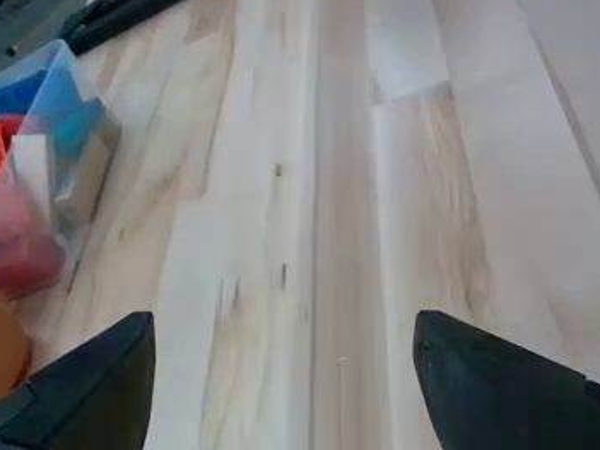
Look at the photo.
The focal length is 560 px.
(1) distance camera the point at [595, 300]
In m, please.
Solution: 0.205 m.
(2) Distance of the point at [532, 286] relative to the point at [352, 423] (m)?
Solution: 0.085 m.
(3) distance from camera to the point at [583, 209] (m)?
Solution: 0.230 m.
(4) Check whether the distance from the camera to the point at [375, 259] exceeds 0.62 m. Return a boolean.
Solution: False
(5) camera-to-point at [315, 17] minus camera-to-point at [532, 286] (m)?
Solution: 0.209 m.
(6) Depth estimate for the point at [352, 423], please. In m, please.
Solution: 0.213 m.
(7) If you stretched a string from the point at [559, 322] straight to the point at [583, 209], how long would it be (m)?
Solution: 0.051 m.
